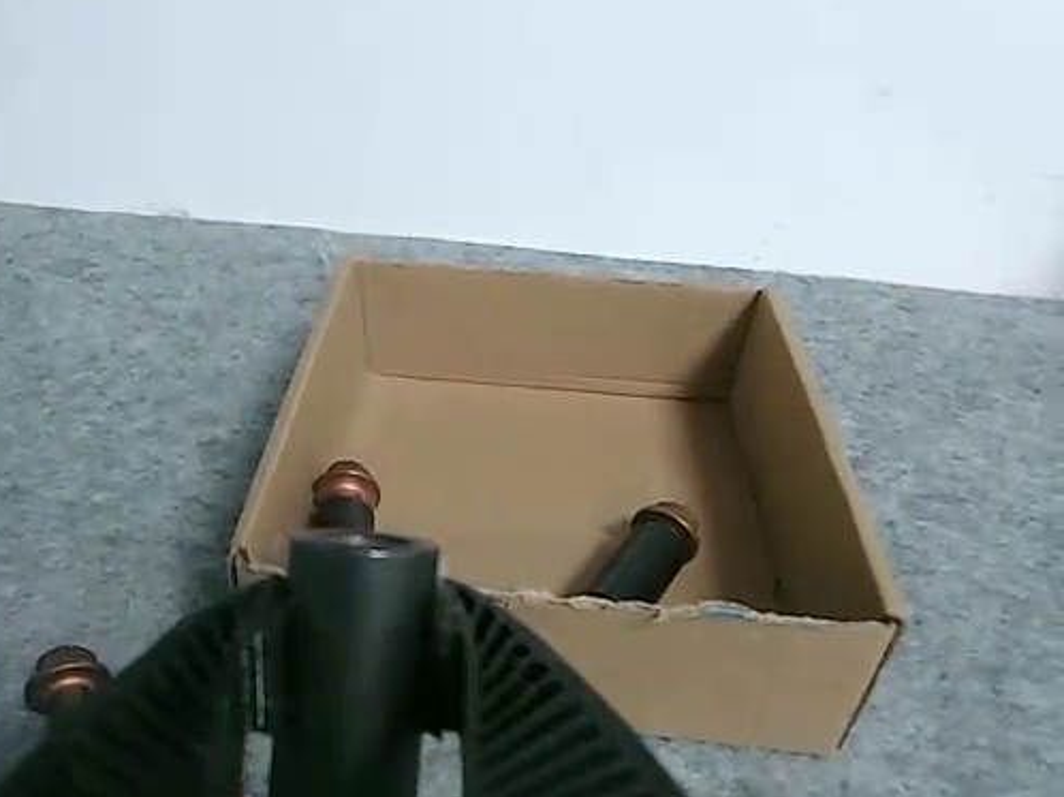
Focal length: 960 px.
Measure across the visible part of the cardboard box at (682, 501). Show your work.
Real size ≈ 16.7 cm
Opposite edges: (302, 361), (892, 579)
Size in the image = √((892 - 302)² + (579 - 361)²) = 629 px
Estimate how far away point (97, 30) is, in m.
0.442
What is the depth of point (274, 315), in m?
0.417
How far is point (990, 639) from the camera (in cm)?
27.8
